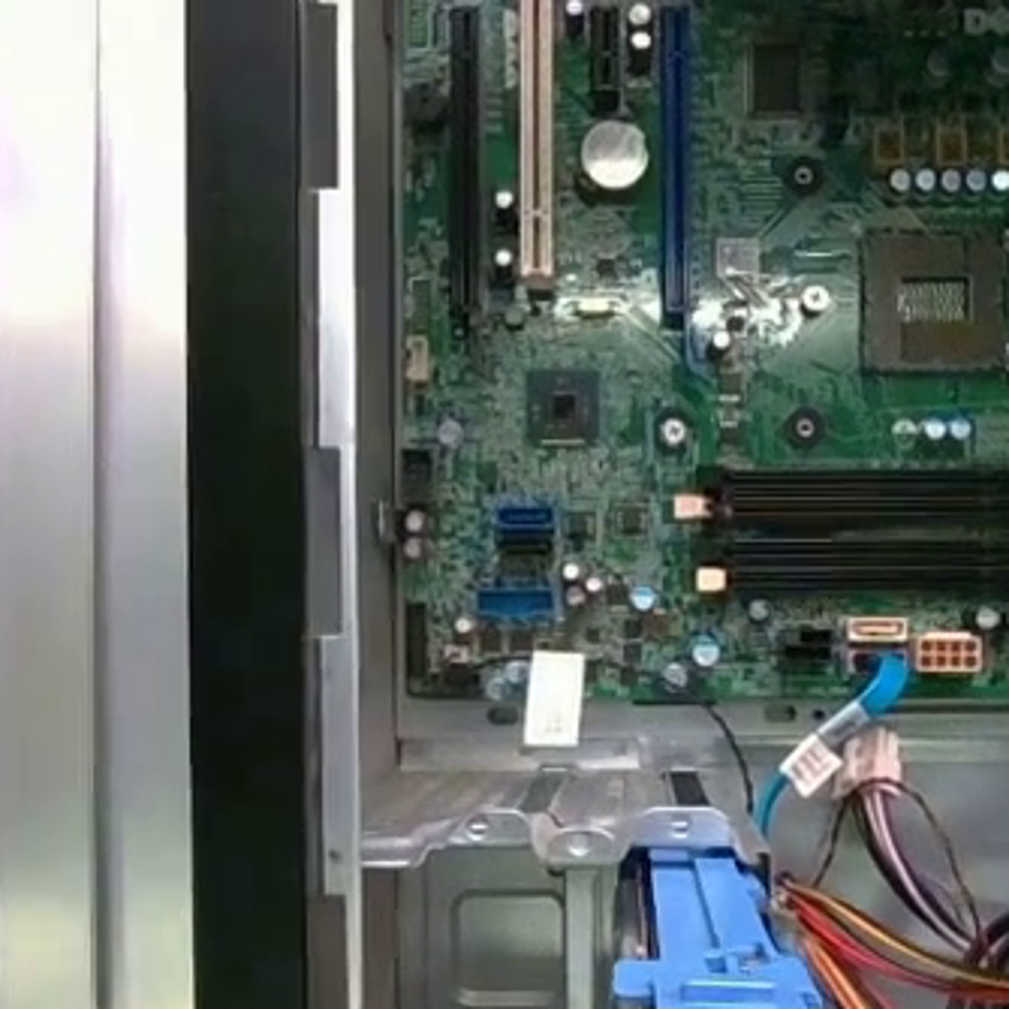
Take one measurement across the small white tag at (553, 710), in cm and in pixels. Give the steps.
Actual span ≈ 2.4 cm
Edges: (551, 747), (557, 650)
Span in pixels = √((557 - 551)² + (747 - 650)²) = 97 px
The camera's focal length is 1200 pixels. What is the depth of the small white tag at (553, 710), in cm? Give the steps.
Distance from the camera = focal length × actual span / span in pixels = 1200 × 2.4 / 97 = 29.7 cm
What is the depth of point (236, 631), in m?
0.20
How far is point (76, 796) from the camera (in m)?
0.37
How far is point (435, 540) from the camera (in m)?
0.35
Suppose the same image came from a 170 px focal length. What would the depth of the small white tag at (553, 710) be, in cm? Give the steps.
Distance from the camera = focal length × actual span / span in pixels = 170 × 2.4 / 97 = 4.2 cm
